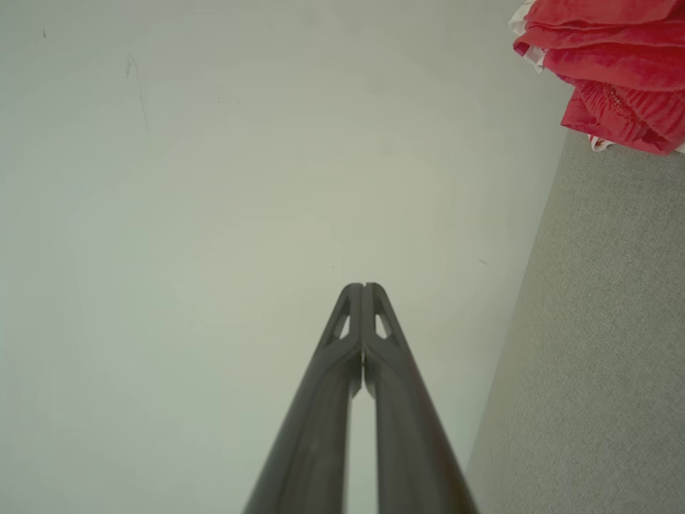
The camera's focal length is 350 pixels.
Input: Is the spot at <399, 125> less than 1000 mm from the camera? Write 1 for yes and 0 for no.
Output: 1
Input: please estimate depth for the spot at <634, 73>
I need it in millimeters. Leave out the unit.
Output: 130
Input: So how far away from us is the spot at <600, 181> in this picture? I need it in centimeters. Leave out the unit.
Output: 25
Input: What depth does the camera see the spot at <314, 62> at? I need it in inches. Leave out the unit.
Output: 17
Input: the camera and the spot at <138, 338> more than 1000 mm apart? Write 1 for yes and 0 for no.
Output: 0
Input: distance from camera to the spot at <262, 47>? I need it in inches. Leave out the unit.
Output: 17
